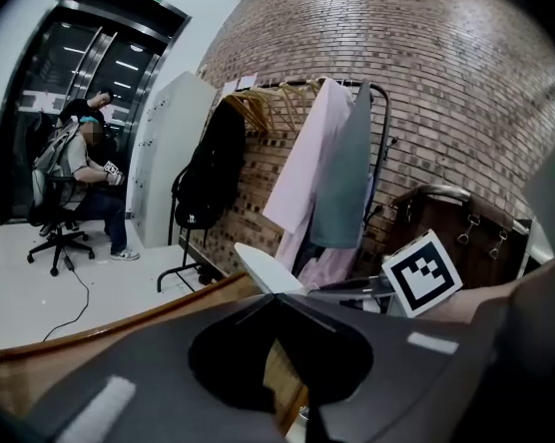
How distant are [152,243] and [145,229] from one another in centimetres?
18.4

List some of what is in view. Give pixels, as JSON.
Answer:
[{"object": "slipper", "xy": [266, 266]}]

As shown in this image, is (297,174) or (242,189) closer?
(297,174)

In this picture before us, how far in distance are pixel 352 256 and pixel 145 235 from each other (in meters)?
1.80

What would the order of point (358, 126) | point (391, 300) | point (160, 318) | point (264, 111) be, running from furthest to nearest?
point (264, 111) → point (358, 126) → point (160, 318) → point (391, 300)

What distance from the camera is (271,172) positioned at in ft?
3.33

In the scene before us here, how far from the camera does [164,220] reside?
4.471ft

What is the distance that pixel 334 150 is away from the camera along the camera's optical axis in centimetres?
35.6

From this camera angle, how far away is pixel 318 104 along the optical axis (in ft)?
1.26

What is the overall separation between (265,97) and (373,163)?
65.6 centimetres

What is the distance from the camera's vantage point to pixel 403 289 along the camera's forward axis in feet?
0.39

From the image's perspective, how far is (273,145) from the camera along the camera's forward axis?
997mm

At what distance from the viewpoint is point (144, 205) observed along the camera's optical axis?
1.24 m

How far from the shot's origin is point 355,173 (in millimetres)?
342

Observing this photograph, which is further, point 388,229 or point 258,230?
point 258,230

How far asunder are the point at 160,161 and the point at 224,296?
1477 mm

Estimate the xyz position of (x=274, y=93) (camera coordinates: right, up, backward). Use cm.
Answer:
(-1.2, 61.9, -60.0)

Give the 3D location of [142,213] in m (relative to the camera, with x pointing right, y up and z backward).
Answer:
(-1.439, 0.097, -1.275)
